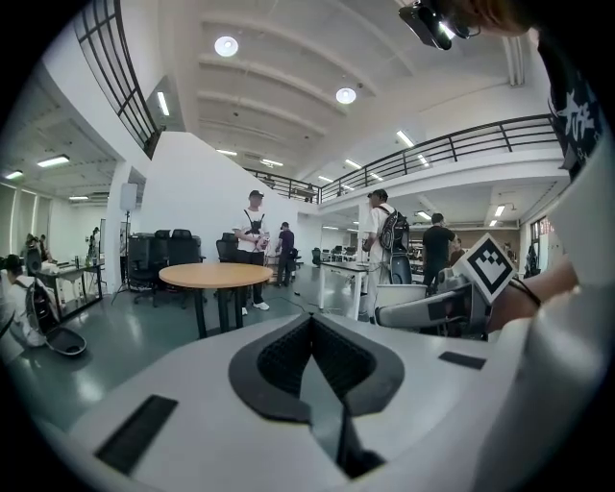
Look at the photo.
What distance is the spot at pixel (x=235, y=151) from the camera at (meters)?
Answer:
approx. 6.299 meters
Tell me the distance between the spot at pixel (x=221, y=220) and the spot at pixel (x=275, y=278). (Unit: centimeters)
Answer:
approx. 185.1 centimeters
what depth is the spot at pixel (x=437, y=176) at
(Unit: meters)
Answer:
approx. 2.374 meters
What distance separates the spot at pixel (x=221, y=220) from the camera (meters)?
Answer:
approx. 2.994 meters
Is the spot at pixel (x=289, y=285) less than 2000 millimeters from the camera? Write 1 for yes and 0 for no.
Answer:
0
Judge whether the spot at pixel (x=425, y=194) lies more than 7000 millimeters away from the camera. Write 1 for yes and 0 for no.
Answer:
0
